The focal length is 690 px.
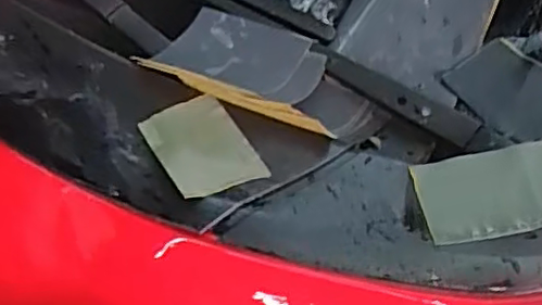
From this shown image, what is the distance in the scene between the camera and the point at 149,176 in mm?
547

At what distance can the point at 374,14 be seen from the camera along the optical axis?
67.7cm

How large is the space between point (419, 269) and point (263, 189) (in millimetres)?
130

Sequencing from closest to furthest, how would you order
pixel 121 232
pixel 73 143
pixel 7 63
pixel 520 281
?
pixel 520 281, pixel 121 232, pixel 73 143, pixel 7 63

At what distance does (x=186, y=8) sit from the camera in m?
0.729

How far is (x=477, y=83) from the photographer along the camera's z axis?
0.615 metres

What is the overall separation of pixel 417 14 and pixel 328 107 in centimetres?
13.9

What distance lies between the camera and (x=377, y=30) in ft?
2.187

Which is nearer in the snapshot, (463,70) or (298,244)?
(298,244)

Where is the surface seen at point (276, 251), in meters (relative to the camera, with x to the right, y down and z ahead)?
(0.004, 0.070, 0.488)

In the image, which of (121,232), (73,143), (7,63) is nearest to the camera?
(121,232)

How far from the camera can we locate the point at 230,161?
1.764 ft

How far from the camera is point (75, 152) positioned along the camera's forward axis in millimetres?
566

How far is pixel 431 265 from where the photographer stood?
475 mm

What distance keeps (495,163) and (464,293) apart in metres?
0.107

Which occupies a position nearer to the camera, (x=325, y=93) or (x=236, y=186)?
(x=236, y=186)

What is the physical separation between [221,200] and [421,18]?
0.290 metres

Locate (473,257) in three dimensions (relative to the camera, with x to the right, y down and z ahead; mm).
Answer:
(139, 73, 475)

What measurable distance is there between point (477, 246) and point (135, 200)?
254 millimetres

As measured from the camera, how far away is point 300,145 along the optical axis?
0.555m

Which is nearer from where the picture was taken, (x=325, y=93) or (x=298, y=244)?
(x=298, y=244)

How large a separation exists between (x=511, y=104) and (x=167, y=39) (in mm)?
341

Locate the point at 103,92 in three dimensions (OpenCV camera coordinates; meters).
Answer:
(-0.153, -0.055, 0.629)
